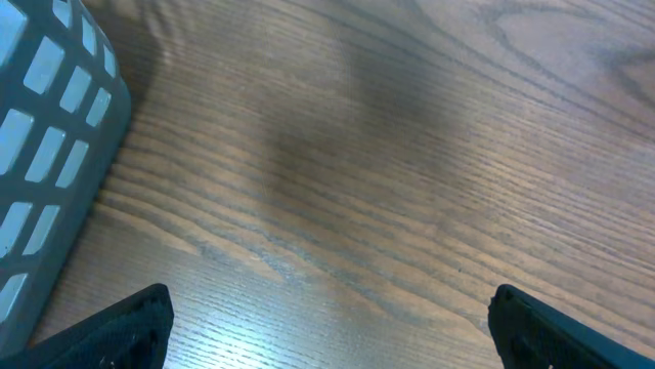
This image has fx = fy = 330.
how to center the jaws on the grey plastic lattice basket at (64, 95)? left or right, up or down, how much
124 mm left / 42 mm up.
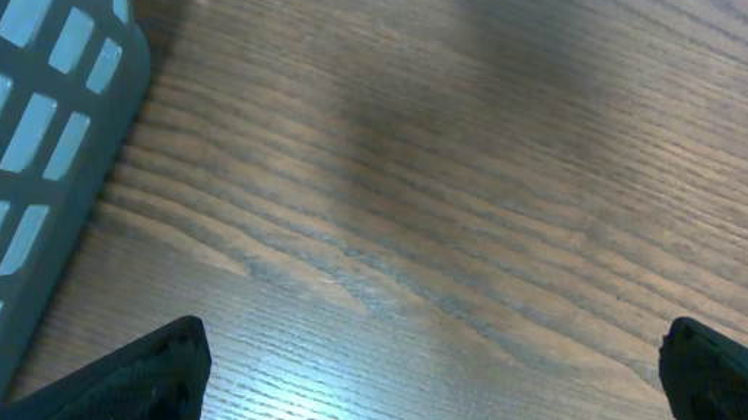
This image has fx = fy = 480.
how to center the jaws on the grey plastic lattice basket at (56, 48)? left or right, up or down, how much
124 mm left / 42 mm up.
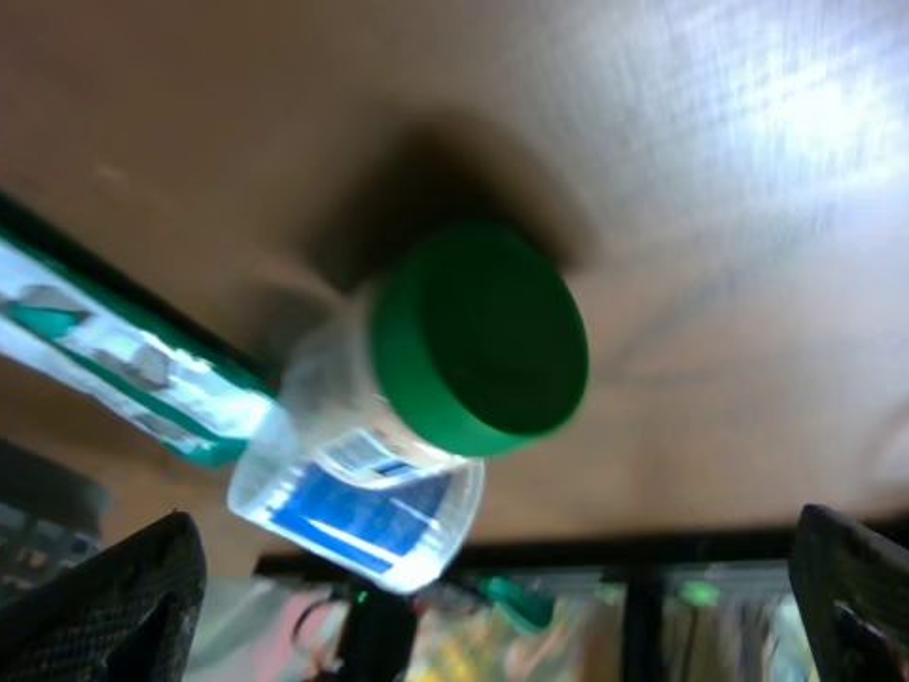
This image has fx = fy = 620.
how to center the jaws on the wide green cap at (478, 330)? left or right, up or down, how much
3 mm left / 1 mm up.
